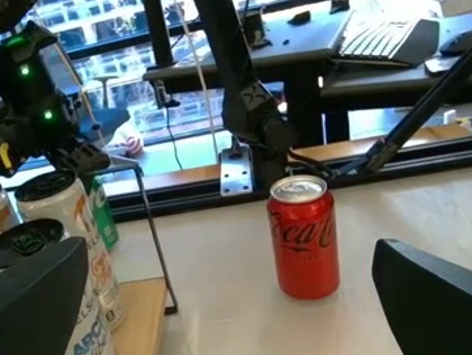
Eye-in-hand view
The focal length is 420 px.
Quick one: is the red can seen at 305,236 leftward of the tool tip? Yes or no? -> no
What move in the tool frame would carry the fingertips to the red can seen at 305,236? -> right: 11.0 cm, down: 12.7 cm, forward: 26.9 cm
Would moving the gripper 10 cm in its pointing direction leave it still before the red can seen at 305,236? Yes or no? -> yes
